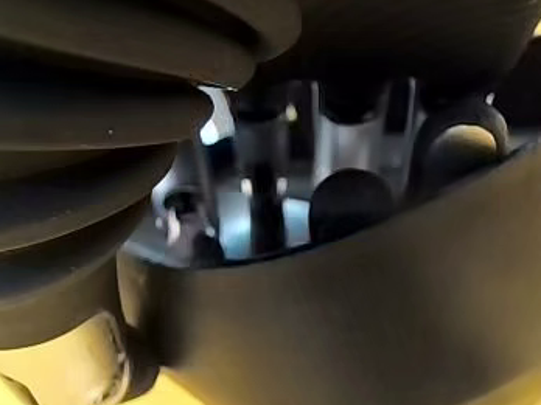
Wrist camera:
### How far from the camera would you say point (x=319, y=325) is (cm)?
7.2

### What distance is the black plastic housing at (x=414, y=320) from the camera at (cm)?
7.1

### Depth estimate for point (x=145, y=196), please. (Unit: cm)
7.0

### Report the depth value at point (x=10, y=366). (Unit: cm)
7.1

### What's the range from the camera to point (x=515, y=359) (cm)?
7.8

